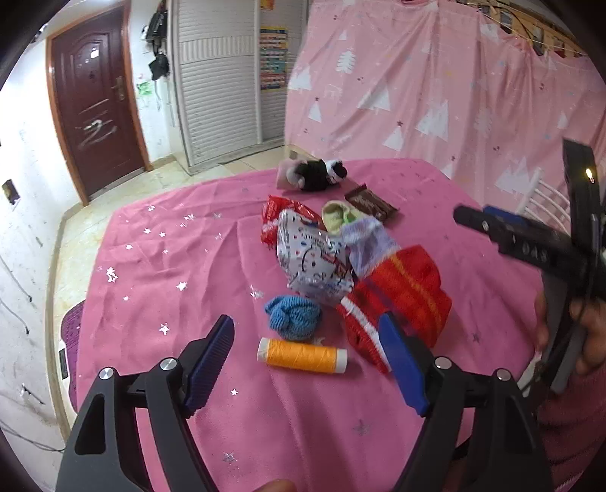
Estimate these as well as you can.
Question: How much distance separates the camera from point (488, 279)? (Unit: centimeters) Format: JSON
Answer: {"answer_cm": 20.6}

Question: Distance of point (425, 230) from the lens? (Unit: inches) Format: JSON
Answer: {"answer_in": 10.1}

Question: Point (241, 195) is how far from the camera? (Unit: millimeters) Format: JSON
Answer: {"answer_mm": 283}

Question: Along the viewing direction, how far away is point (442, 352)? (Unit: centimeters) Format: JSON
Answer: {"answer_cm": 15.0}

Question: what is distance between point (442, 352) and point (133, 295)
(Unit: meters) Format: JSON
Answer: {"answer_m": 0.275}

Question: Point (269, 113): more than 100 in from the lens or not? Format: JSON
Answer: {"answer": false}

